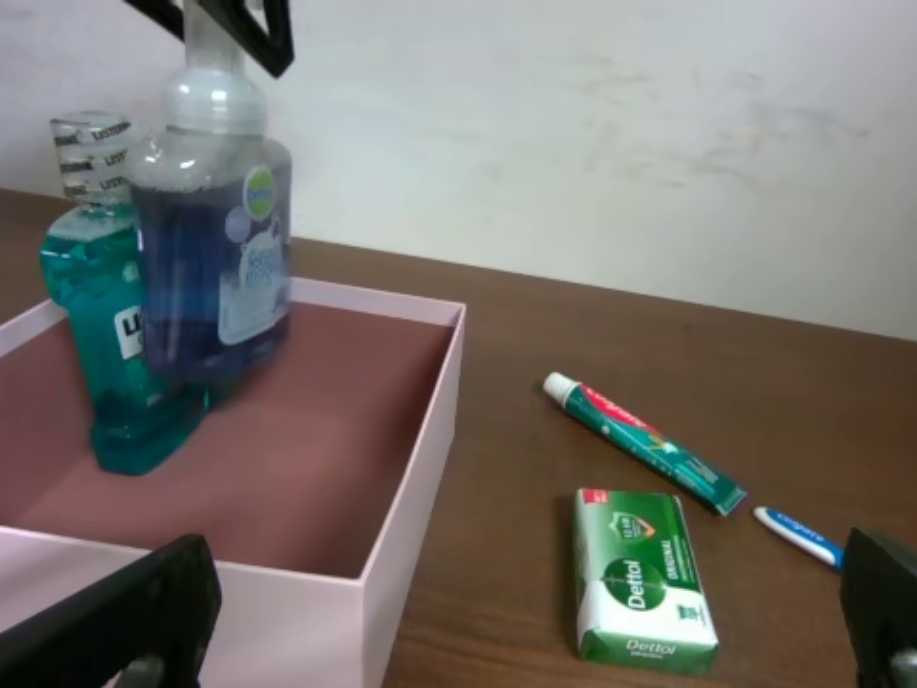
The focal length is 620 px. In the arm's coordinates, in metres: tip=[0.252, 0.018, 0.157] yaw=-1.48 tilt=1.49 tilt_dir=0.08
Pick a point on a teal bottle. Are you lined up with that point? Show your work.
Teal bottle: at (102, 344)
Going straight down, the gripper lands: below the picture
Offset right in the picture ≈ -0.179 m
Offset up in the picture ≈ 0.180 m
Picture right, in the arm's axes = (cos(yaw), sin(yaw)) = (cos(-1.48), sin(-1.48)) = (0.091, -0.996)
Picture up, in the arm's axes = (-sin(yaw), cos(yaw)) = (0.996, 0.091)
Move = offset right · picture right + offset up · picture up = -0.179 · (0.091, -0.996) + 0.180 · (0.996, 0.091) = (0.163, 0.195) m
Target = tip + move = (0.252, 0.018) + (0.163, 0.195) = (0.415, 0.213) m
Length of the move = √(0.163² + 0.195²) = 0.254 m
Lined up (within 0.02 m)? 0.254 ≥ 0.02, so no
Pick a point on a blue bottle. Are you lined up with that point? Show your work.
Blue bottle: at (205, 251)
Going straight down, the gripper lands: below the picture
Offset right in the picture ≈ -0.126 m
Offset up in the picture ≈ 0.175 m
Picture right, in the arm's axes = (cos(yaw), sin(yaw)) = (cos(-1.48), sin(-1.48)) = (0.091, -0.996)
Picture up, in the arm's axes = (-sin(yaw), cos(yaw)) = (0.996, 0.091)
Move = offset right · picture right + offset up · picture up = -0.126 · (0.091, -0.996) + 0.175 · (0.996, 0.091) = (0.163, 0.141) m
Target = tip + move = (0.252, 0.018) + (0.163, 0.141) = (0.415, 0.159) m
Length of the move = √(0.163² + 0.141²) = 0.216 m
Lined up (within 0.02 m)? 0.216 ≥ 0.02, so no
